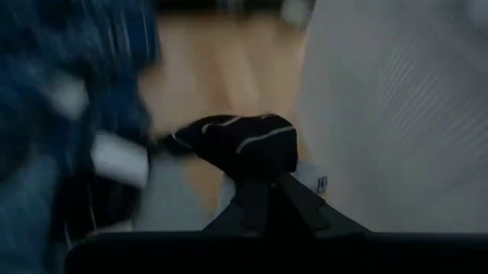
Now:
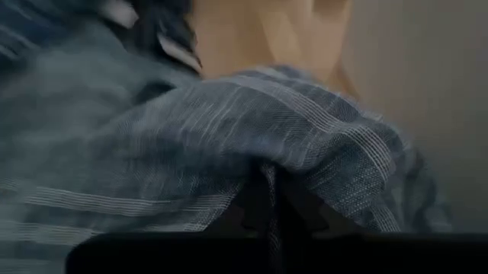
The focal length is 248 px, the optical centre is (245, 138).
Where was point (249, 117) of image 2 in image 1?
moved
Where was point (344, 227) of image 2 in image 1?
on the gripper
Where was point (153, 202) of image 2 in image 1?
out of view
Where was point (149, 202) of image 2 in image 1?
out of view
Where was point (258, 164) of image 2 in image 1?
moved
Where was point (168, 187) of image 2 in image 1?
out of view
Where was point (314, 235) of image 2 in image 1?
on the gripper
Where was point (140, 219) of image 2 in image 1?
out of view
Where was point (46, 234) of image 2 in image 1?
out of view
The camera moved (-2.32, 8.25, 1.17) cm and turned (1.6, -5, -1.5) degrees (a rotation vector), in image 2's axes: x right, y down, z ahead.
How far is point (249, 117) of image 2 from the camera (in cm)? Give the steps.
In image 1: it moved, so can't triangulate
Depth ≈ 10.6 cm
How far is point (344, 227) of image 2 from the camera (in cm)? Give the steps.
In image 1: it moves with the camera, so can't triangulate
Depth ≈ 5.9 cm
